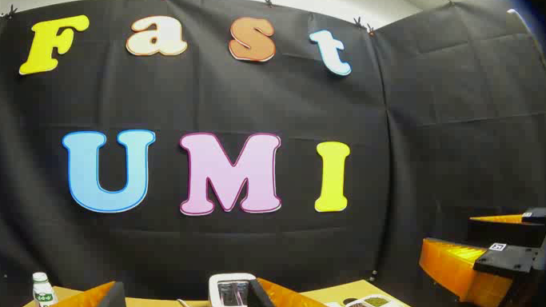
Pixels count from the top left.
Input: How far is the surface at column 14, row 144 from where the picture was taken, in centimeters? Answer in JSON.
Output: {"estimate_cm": 57.8}
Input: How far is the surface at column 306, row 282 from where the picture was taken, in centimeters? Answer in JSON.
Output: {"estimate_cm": 91.4}
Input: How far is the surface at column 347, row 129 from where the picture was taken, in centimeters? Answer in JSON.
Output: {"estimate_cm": 106.4}
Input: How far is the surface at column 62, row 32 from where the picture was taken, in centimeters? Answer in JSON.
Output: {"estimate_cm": 70.4}
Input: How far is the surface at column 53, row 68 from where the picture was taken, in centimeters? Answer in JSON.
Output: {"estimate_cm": 67.9}
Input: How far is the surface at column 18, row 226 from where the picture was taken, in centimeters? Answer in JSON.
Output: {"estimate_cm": 53.8}
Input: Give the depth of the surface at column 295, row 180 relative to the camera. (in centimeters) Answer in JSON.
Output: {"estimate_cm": 94.9}
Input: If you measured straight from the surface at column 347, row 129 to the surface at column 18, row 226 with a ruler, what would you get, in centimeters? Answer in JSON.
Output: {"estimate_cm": 138.0}
